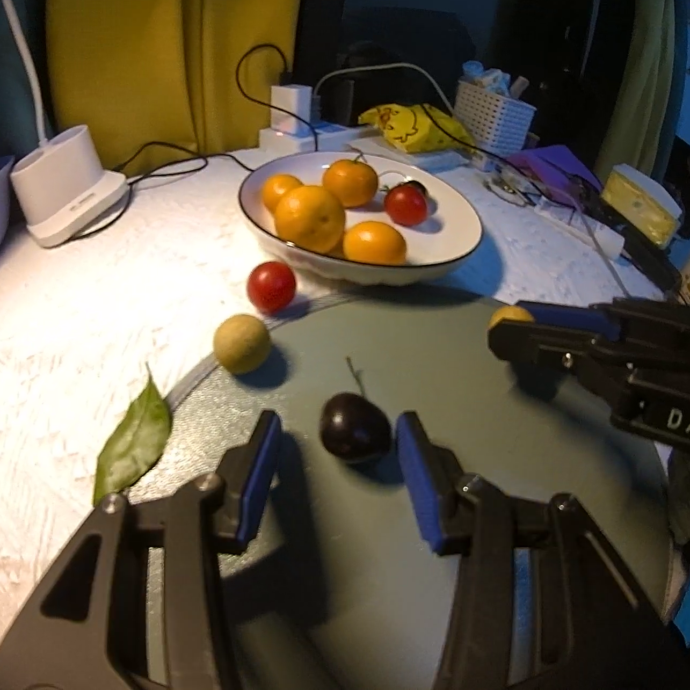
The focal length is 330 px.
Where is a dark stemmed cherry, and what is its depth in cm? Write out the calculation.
Location: (355, 434)
Opposite edges: (319, 436), (371, 402)
Apparent size = √((371 − 319)² + (436 − 402)²) = 62 px
Physical size ≈ 2.2 cm
Distance = focal length × physical size ÷ apparent size = 330 × 2.2 ÷ 62 = 11.7 cm
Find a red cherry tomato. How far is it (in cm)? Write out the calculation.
Location: (271, 286)
Opposite edges: (253, 306), (291, 268)
Apparent size = √((291 − 253)² + (306 − 268)²) = 54 px
Physical size ≈ 2.7 cm
Distance = focal length × physical size ÷ apparent size = 330 × 2.7 ÷ 54 = 16.5 cm
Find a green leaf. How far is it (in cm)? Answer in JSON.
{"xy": [135, 443], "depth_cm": 11.5}
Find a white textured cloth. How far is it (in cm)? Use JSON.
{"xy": [70, 335], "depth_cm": 14.5}
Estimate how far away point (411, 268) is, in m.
0.168
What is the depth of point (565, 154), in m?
0.394
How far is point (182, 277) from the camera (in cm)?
18.6
